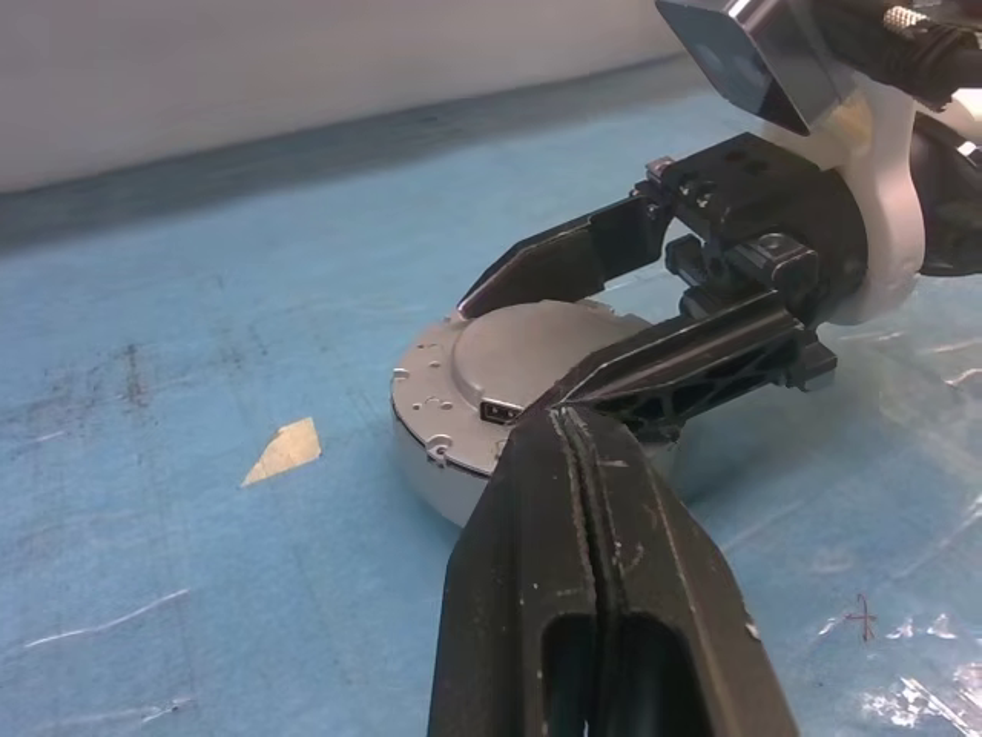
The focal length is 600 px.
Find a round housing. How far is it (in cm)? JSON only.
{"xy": [462, 446], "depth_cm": 16.2}
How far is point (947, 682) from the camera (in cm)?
14.2
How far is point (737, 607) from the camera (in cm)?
6.3
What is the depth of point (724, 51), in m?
0.132
